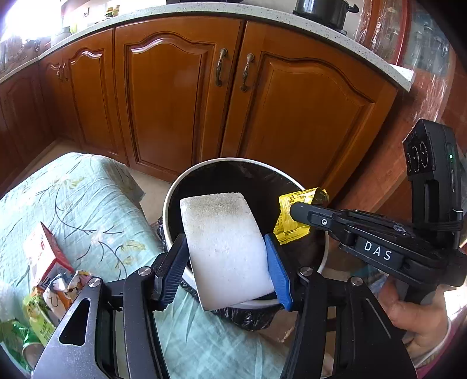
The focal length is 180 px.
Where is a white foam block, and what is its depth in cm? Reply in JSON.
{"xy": [224, 242], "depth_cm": 10.7}
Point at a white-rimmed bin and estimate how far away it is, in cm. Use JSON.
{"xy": [172, 192], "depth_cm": 19.4}
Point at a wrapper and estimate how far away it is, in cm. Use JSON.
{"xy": [294, 230], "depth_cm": 16.4}
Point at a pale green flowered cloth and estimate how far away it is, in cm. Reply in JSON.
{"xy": [76, 198], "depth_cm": 19.6}
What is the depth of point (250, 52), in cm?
35.0
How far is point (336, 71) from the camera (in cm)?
30.8
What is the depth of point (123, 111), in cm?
58.7
